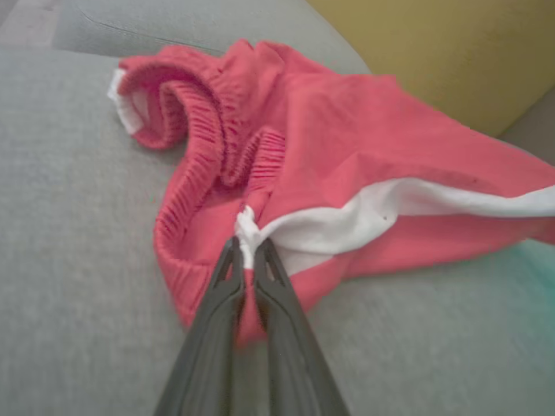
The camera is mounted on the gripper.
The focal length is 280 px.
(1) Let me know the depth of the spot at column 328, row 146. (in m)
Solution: It's 0.161 m away.
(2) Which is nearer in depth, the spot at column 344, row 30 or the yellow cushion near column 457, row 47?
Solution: The yellow cushion near column 457, row 47.
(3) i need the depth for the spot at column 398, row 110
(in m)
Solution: Roughly 0.208 m.
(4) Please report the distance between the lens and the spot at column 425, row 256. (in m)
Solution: Roughly 0.161 m.
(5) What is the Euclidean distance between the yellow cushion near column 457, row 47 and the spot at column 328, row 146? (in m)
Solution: The distance is about 0.504 m.
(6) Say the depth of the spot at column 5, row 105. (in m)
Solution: Maybe 0.131 m.
